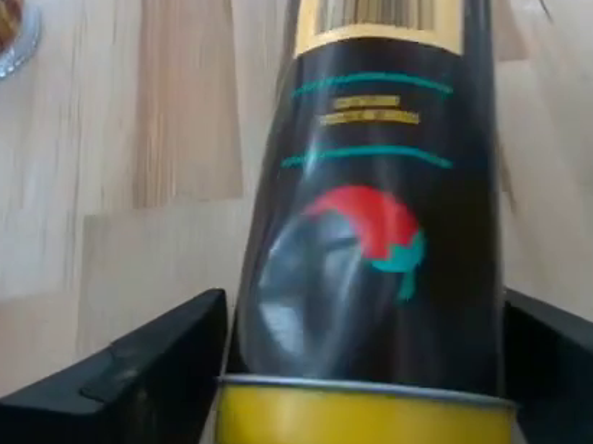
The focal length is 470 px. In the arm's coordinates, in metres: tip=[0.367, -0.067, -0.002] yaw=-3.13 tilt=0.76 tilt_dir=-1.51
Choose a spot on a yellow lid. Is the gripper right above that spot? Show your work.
Yellow lid: pixel (358, 434)
Where the gripper would land: (348, 305)
Error right in the picture ≈ 0.000 m
Error up in the picture ≈ -0.027 m
Picture right, in the arm's axes = (cos(yaw), sin(yaw)) = (cos(-3.13), sin(-3.13)) = (-1.000, -0.012)
Picture up, in the arm's axes = (-sin(yaw), cos(yaw)) = (0.012, -1.000)
Move = error right × picture right + error up × picture up = 0.000 × (-1.000, -0.012) + (-0.027) × (0.012, -1.000) = (0.000, 0.027) m
Goal = tip + move = (0.367, -0.067) + (0.000, 0.027) = (0.367, -0.040) m
Length of the move = √(0.000² + 0.027²) = 0.027 m
Lined up (within 0.02 m)? 0.027 ≥ 0.02, so no
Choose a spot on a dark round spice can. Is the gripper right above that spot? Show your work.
Dark round spice can: pixel (362, 392)
Where the gripper would land: (348, 305)
Error right in the picture ≈ 0.001 m
Error up in the picture ≈ -0.022 m
Picture right, in the arm's axes = (cos(yaw), sin(yaw)) = (cos(-3.13), sin(-3.13)) = (-1.000, -0.012)
Picture up, in the arm's axes = (-sin(yaw), cos(yaw)) = (0.012, -1.000)
Move = error right × picture right + error up × picture up = 0.001 × (-1.000, -0.012) + (-0.022) × (0.012, -1.000) = (-0.001, 0.022) m
Goal = tip + move = (0.367, -0.067) + (-0.001, 0.022) = (0.366, -0.045) m
Length of the move = √((-0.001)² + 0.022²) = 0.022 m
Lined up (within 0.02 m)? 0.022 ≥ 0.02, so no
